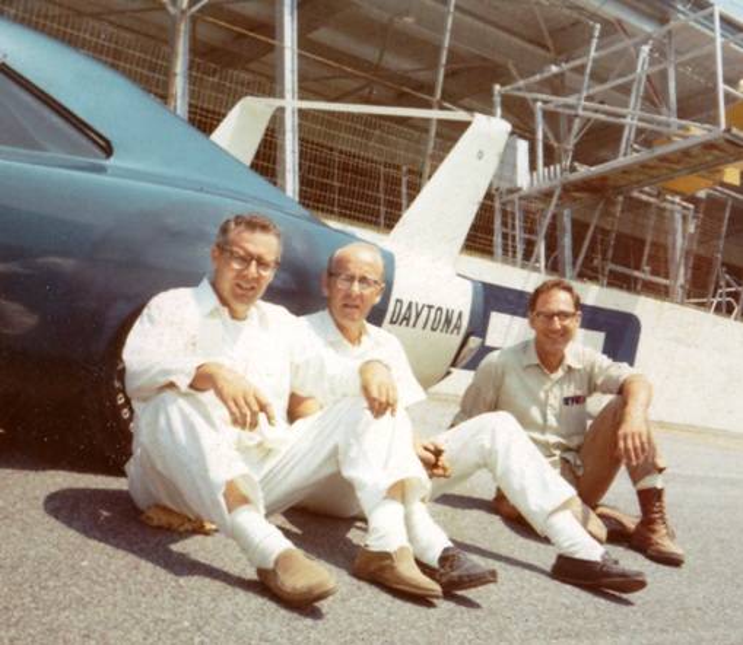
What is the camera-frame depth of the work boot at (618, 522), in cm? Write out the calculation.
Opposite edges: (593, 510), (636, 528)
Actual span parallel to the image plane ≈ 18.7 cm
Span in pixels = √((636 - 593)² + (528 - 510)²) = 47 px
Focal length ≈ 830 px
Depth = focal length · actual span / span in pixels = 830 · 18.7 / 47 = 330.2 cm
